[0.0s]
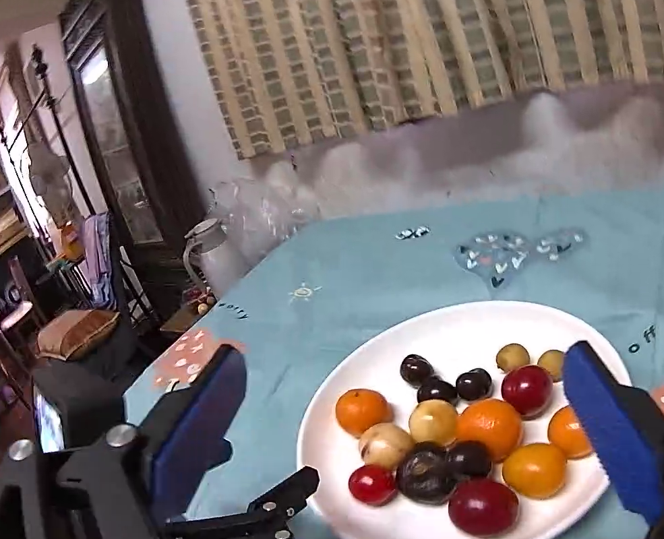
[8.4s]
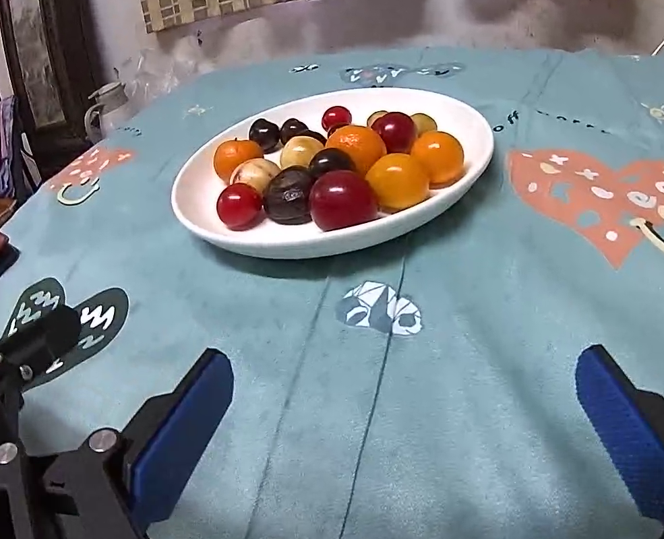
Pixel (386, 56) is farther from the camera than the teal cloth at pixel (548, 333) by thirty-nine centimetres.
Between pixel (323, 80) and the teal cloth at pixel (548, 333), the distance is forty-eight centimetres.
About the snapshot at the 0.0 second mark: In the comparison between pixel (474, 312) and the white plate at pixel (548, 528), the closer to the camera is the white plate at pixel (548, 528).
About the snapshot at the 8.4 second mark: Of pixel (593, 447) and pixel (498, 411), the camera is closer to pixel (593, 447).
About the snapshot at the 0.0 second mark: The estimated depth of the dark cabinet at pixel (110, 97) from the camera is one hundred forty-one centimetres.
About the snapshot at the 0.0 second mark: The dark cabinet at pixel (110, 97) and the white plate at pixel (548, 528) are one hundred eighty-one centimetres apart.
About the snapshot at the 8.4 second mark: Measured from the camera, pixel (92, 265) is thirty-one centimetres away.
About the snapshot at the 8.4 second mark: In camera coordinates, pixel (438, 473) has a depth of fifteen centimetres.
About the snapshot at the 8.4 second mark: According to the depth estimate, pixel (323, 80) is fifty-three centimetres from the camera.
